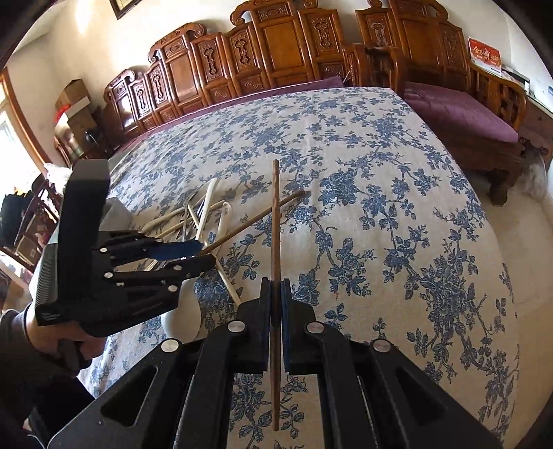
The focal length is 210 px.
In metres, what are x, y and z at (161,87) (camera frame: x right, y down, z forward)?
(-0.842, -1.080, 1.138)

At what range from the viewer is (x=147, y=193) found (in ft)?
1.27

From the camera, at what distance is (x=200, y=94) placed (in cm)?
114.8

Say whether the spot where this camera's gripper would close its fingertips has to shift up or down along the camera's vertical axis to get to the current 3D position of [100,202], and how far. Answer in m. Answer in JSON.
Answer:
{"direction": "up", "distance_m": 0.053}

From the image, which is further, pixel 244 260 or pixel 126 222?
pixel 126 222

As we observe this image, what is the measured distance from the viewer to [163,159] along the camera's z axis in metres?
0.48

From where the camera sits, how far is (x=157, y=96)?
1.19 meters

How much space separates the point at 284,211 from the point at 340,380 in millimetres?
210

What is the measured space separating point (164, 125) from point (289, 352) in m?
1.66

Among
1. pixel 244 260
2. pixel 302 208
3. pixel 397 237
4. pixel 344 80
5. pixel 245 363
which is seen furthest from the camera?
pixel 344 80

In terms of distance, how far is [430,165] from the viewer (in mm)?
234

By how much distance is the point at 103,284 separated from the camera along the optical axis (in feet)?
0.36

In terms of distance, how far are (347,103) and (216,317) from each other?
1.648 ft

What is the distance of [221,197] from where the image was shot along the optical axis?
29.8 centimetres

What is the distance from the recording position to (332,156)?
29.3 centimetres

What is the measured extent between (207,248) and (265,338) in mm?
176

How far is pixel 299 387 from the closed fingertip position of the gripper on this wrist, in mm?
84

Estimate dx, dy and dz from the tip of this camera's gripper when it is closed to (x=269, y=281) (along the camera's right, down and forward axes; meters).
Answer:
(-0.005, -0.010, -0.013)

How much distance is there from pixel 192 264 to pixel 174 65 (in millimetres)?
1589

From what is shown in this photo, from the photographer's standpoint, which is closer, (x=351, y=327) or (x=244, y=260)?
(x=351, y=327)

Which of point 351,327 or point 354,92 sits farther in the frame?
point 354,92

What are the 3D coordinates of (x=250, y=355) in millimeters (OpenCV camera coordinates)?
(-9, 45, 68)

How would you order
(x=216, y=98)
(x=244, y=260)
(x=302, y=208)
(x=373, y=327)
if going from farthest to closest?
1. (x=216, y=98)
2. (x=302, y=208)
3. (x=244, y=260)
4. (x=373, y=327)

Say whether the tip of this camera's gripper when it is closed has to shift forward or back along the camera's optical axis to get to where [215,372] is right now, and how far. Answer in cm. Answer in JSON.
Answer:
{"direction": "back", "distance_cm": 7.4}

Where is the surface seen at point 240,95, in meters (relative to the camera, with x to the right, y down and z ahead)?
(-0.218, -0.862, 1.123)

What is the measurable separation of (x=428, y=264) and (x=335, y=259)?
93 millimetres

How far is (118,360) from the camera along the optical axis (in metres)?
0.17
